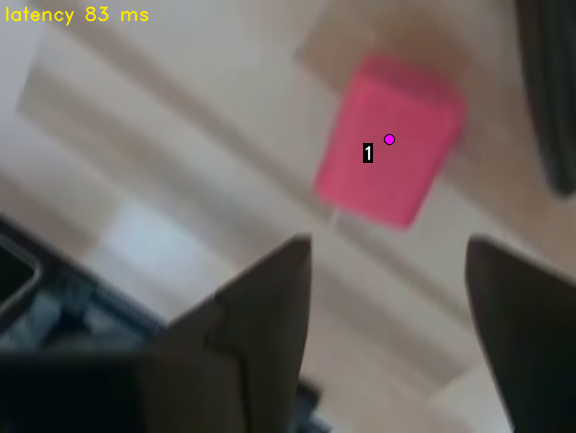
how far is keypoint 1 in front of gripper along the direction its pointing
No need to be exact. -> Around 3 cm.
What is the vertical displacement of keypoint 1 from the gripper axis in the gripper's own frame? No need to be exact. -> Up 2 cm.
